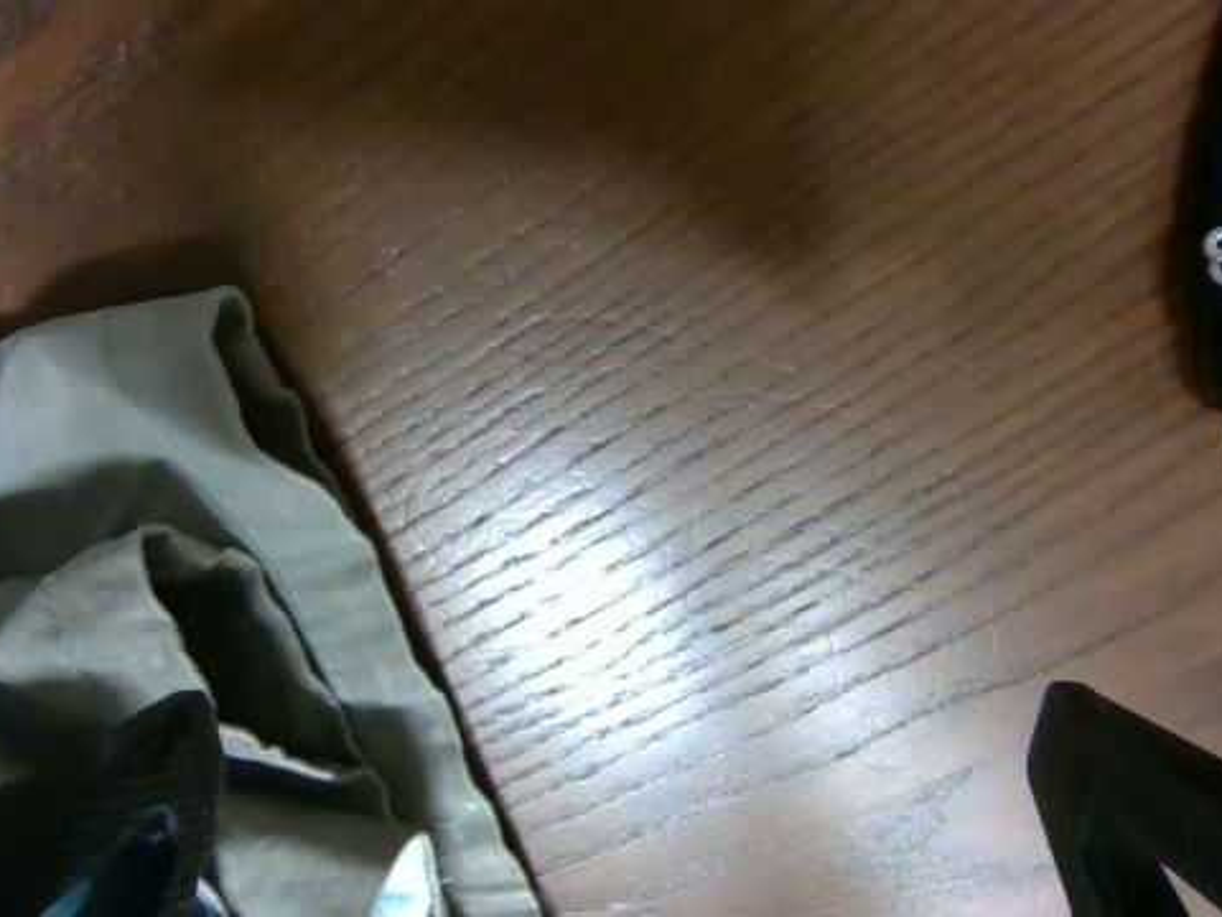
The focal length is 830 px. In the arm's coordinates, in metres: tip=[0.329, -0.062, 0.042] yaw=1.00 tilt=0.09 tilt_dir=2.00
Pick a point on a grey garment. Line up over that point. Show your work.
Grey garment: at (92, 551)
Spot straight below the gripper: (604, 549)
Error right in the image ≈ -0.083 m
Error up in the image ≈ 0.005 m
Image right, in the arm's axes = (cos(yaw), sin(yaw)) = (cos(1.00), sin(1.00)) = (0.540, 0.841)
Image up, in the arm's axes = (-sin(yaw), cos(yaw)) = (-0.841, 0.540)
Move = error right × image right + error up × image up = -0.083 × (0.540, 0.841) + 0.005 × (-0.841, 0.540) = (-0.049, -0.067) m
Goal = tip + move = (0.329, -0.062) + (-0.049, -0.067) = (0.280, -0.129) m
Length of the move = √((-0.049)² + (-0.067)²) = 0.083 m
Lined up already (within 0.02 m)? 0.083 ≥ 0.02, so no
